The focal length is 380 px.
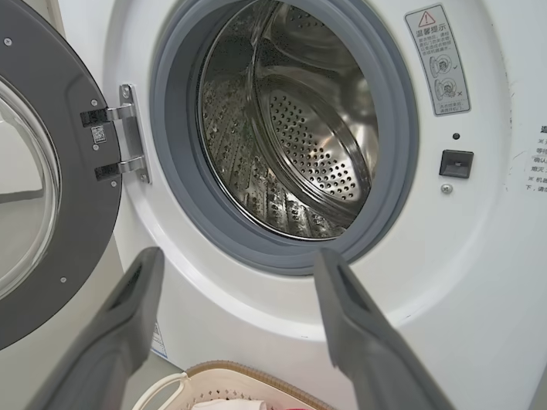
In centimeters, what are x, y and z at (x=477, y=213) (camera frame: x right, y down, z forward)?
(16.2, 0.8, 32.4)

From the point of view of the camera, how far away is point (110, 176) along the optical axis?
19.58 inches

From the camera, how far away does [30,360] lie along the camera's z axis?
72.4 centimetres

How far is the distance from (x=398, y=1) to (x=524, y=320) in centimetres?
26.8

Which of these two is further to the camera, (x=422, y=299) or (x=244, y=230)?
(x=244, y=230)

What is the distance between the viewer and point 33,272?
443 mm

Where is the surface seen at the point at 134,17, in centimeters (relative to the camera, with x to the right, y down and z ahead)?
(-16.5, -22.2, 44.3)

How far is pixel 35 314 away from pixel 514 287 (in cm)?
52.7

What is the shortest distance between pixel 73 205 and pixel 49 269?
0.297ft

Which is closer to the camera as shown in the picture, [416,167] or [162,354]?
[416,167]

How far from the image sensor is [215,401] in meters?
0.509

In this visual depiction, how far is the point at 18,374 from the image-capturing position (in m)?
0.691

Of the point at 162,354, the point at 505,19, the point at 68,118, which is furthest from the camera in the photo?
the point at 162,354

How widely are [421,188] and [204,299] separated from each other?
1.100 ft

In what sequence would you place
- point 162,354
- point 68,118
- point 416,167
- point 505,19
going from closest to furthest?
1. point 505,19
2. point 416,167
3. point 68,118
4. point 162,354

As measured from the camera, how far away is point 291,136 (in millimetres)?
785

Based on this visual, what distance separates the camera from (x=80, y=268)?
0.490 meters

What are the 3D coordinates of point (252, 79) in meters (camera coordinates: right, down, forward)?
(-0.045, -0.247, 0.768)

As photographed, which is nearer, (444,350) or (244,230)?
(444,350)

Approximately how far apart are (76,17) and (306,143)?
45.5 cm

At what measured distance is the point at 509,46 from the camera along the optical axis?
0.264 metres

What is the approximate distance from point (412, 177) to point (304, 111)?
45.1cm

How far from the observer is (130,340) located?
0.075 m
